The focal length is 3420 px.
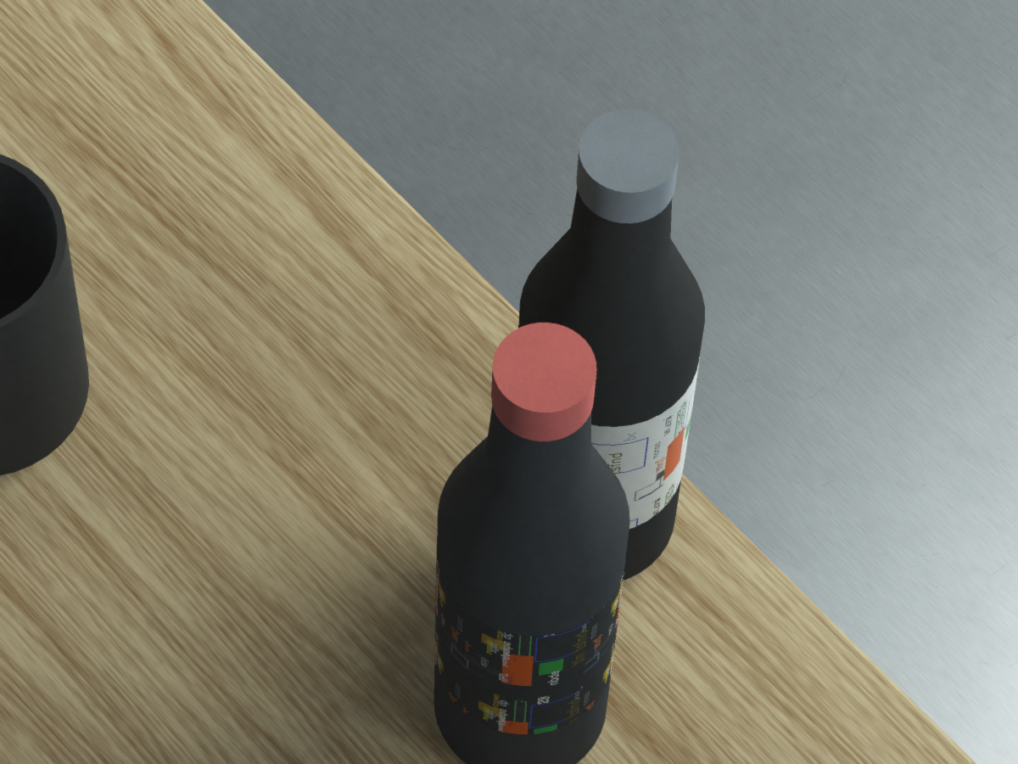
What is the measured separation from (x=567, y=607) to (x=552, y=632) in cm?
1.6

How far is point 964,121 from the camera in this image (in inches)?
86.06

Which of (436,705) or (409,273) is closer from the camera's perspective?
(436,705)

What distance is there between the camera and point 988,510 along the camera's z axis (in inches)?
80.57

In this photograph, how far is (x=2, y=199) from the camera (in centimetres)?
119.6

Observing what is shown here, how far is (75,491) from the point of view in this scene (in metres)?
1.222

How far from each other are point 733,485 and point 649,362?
973 millimetres

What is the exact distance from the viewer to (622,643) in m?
1.198

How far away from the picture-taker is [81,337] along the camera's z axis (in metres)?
1.216

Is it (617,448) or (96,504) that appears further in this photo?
(96,504)

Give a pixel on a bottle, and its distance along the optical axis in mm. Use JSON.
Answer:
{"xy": [629, 315], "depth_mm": 1069}

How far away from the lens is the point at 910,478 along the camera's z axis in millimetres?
2056

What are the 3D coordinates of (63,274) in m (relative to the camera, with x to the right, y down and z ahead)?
(-0.151, -0.036, 1.160)

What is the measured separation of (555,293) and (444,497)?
2.92 inches

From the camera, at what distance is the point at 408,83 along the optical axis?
218.9 cm

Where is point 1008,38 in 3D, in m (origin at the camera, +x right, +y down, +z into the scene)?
(0.324, -0.222, 2.219)

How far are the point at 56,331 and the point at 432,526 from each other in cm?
15.2

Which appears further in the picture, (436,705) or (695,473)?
(695,473)
